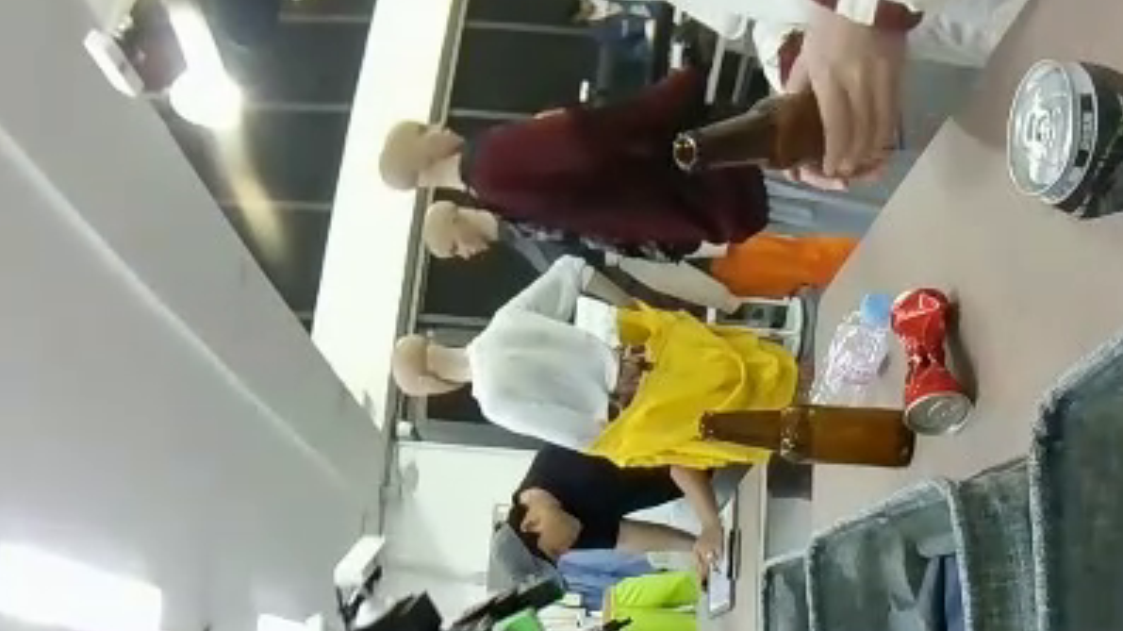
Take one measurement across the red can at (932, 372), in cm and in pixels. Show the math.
Actual size ≈ 11.9 cm
Edges: (920, 290), (942, 433)
Size in the image = √((942 - 920)² + (433 - 290)²) = 145 px
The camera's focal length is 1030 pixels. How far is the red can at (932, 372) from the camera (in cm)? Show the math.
Distance from the camera = focal length · actual size / size in the image = 1030 · 11.9 / 145 = 84.5 cm
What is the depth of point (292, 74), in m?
5.181
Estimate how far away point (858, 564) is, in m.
0.795
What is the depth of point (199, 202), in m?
3.200
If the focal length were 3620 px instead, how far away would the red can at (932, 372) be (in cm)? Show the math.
Distance from the camera = focal length · actual size / size in the image = 3620 · 11.9 / 145 = 297.1 cm
